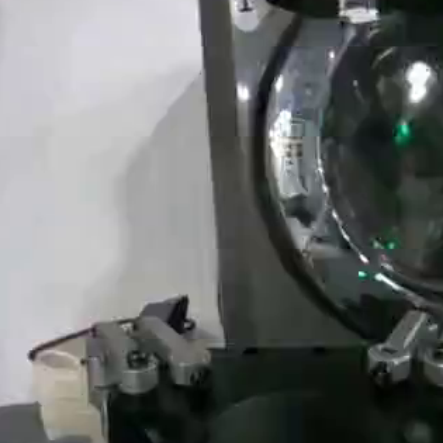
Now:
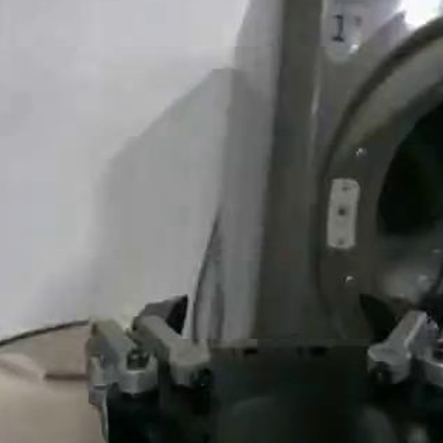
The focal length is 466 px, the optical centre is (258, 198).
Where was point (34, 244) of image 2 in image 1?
[64, 258]
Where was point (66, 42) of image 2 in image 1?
[61, 75]
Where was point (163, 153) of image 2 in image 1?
[164, 157]
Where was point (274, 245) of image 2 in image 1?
[221, 201]
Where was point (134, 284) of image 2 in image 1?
[158, 280]
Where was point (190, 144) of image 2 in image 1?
[187, 143]
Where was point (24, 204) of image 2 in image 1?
[49, 225]
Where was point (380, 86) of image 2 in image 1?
[292, 44]
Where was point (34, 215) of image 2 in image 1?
[59, 233]
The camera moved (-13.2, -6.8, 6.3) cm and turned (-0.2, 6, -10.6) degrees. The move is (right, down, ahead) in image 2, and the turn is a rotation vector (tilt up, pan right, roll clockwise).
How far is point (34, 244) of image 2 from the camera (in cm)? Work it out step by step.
Same point in image 1: (64, 258)
Lens distortion: small
Corrected for the turn = (64, 258) rotated by (0.2, -6, 10.6) degrees = (-4, 216)
Parallax in x = -4 - 34 = -38 px
Pixels from centre = -4 - 258 = -262 px
Depth = (focal length * move right - pixels from centre * move ahead) / parallax = (466 * (-13.2) - (-262) * 6.3) / (-38) = (-6151.2 - (-1650.6)) / (-38) = -4500.6 / (-38) = 118.4 cm
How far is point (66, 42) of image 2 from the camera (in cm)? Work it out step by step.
Same point in image 1: (61, 75)
Lens distortion: small
Corrected for the turn = (61, 75) rotated by (0.2, -6, 10.6) degrees = (29, 27)
Parallax in x = 29 - 66 = -37 px
Pixels from centre = 29 - 258 = -229 px
Depth = (focal length * move right - pixels from centre * move ahead) / parallax = (466 * (-13.2) - (-229) * 6.3) / (-37) = (-6151.2 - (-1442.7)) / (-37) = -4708.5 / (-37) = 127.3 cm
